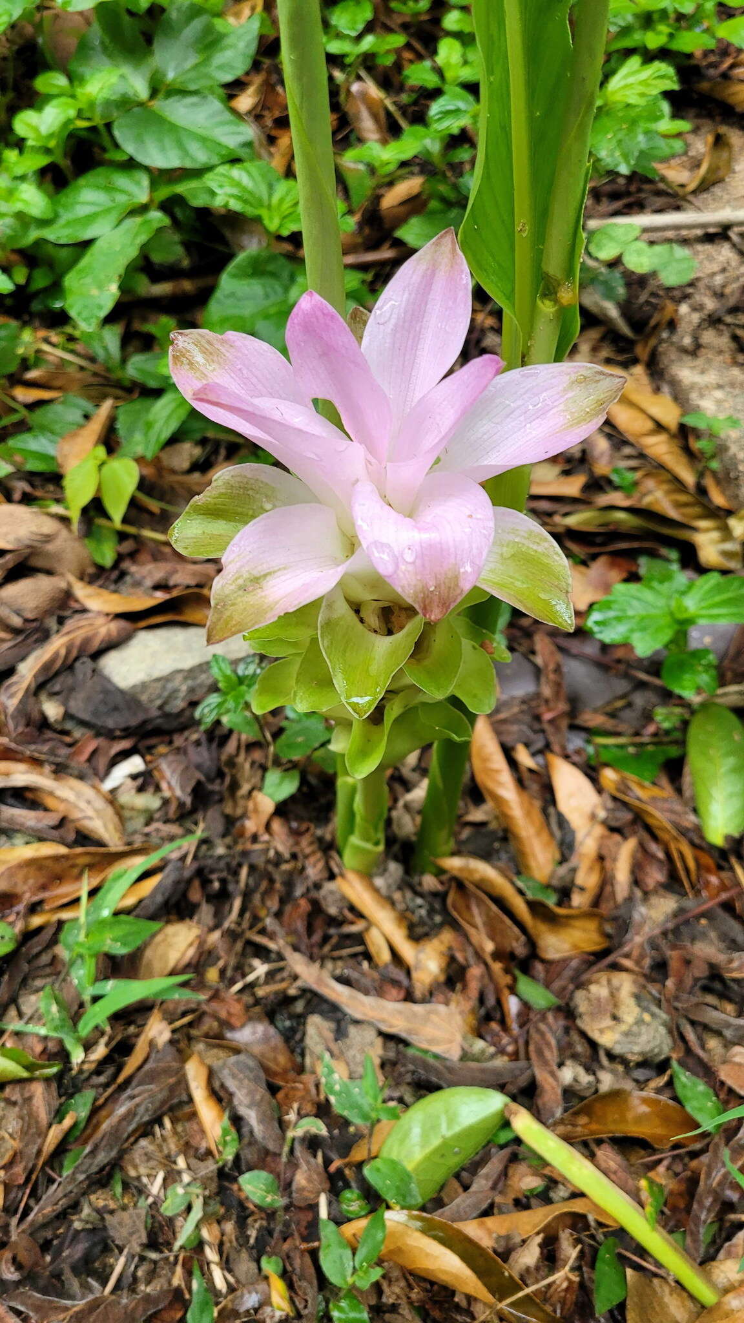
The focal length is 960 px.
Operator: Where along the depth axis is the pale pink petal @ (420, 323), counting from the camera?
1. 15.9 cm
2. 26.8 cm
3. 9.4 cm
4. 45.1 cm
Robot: 2.
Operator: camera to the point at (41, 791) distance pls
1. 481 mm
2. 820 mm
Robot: 1.
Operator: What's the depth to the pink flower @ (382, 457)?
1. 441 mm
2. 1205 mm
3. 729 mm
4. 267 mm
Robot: 4.
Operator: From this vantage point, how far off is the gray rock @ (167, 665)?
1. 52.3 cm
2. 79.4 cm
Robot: 1.
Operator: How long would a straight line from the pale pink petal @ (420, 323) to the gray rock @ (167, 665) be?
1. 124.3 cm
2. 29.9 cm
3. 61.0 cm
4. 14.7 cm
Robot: 2.
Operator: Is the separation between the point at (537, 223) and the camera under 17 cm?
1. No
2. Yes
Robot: 1.
